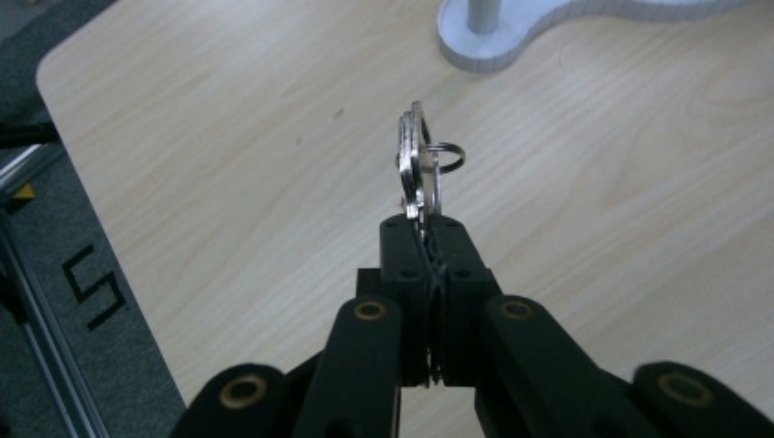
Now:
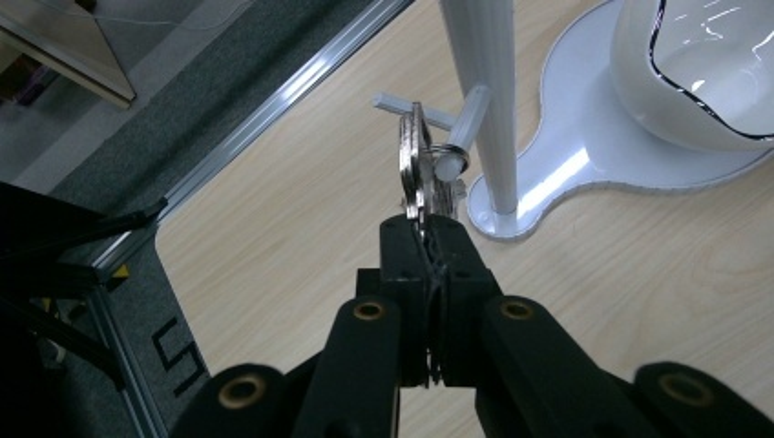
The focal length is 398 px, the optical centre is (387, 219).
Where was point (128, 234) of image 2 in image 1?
[34, 149]
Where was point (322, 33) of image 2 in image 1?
out of view
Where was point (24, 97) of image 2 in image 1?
out of view
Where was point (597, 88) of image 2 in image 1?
out of view
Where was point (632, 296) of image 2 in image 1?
[621, 130]
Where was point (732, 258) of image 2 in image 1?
[733, 88]
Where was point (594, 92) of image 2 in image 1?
out of view
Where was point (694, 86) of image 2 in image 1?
out of view
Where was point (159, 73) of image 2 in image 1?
out of view
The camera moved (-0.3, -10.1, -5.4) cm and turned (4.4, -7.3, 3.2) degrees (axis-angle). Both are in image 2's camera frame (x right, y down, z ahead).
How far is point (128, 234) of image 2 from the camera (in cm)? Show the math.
Match in image 1: (34, 149)
Lens distortion: small
Corrected for the turn = (34, 149) rotated by (-4.4, 7.3, -3.2) degrees = (116, 202)
Disparity in y = 202 − 234 = -32 px
Pixels from centre = 202 − 219 = -17 px
Depth = (focal length × move down − pixels from centre × move ahead) ÷ disparity = (398 × (-10.1) − (-17) × (-5.4)) ÷ (-32) = (-4019.8 − 91.8) ÷ (-32) = -4111.6 ÷ (-32) = 128.5 cm
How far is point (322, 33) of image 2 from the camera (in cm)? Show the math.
Match in image 1: out of view, so can't triangulate
Depth by eye ≈ 126.8 cm
